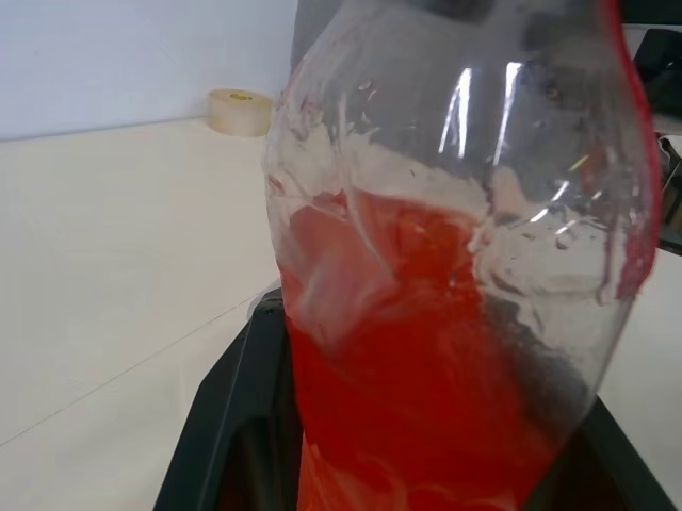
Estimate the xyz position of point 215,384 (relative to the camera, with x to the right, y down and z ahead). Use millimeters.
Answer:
(-19, 20, 65)

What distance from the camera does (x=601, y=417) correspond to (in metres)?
0.070

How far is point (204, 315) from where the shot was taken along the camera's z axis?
296mm

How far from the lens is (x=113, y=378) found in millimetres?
241

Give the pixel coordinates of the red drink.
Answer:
[425, 405]

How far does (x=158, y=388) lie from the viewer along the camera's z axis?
242 mm

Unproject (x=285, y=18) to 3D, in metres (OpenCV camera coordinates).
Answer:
(-0.097, -0.421, 0.725)

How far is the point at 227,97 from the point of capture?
63.6 centimetres

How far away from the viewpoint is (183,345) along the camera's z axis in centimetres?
27.1

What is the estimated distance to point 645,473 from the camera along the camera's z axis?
0.203 ft

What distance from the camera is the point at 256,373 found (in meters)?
0.064

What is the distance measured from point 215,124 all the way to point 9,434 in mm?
524
